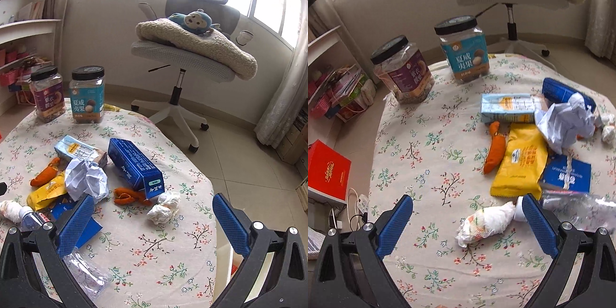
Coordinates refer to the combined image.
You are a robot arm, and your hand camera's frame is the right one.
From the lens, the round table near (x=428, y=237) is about 7.8 inches away.
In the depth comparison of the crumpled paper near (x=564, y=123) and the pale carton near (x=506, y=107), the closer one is the crumpled paper.
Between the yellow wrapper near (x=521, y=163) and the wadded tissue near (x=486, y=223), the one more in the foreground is the wadded tissue.
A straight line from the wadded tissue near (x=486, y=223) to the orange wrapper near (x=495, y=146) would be 4.4 inches long.
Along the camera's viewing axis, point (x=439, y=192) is 9.0 inches out.
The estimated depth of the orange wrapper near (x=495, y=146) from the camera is 8.6 inches.
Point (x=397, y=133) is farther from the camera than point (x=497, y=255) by 6.0 inches.
